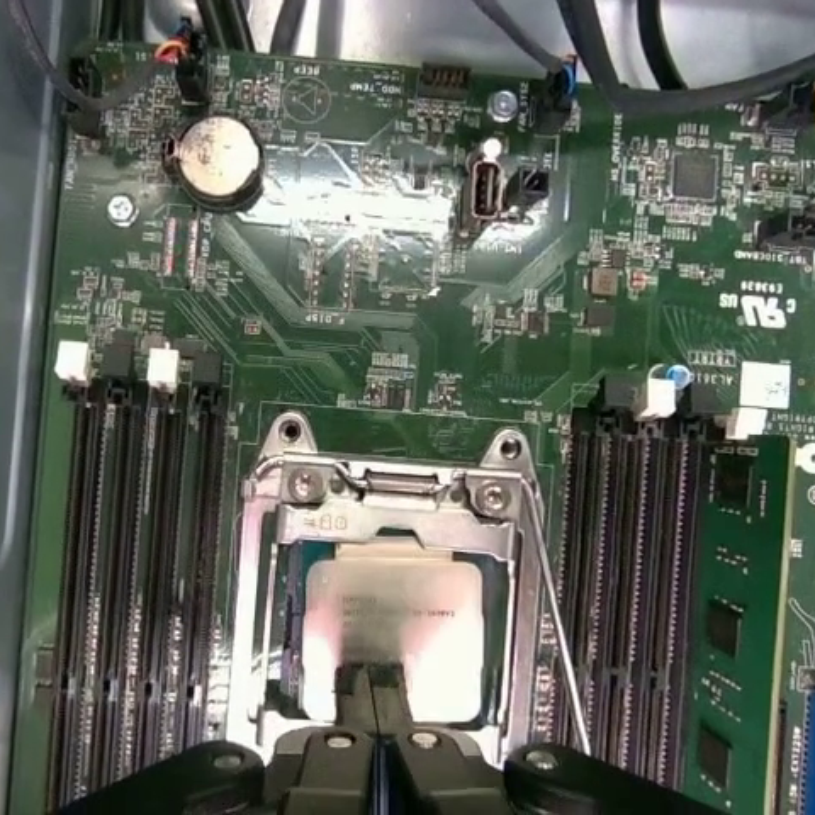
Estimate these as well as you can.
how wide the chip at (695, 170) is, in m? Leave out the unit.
0.012
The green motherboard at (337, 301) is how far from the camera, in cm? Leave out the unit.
17.0
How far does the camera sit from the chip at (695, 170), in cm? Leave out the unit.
17.3
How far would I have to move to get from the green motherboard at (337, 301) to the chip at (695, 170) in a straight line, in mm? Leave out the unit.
100
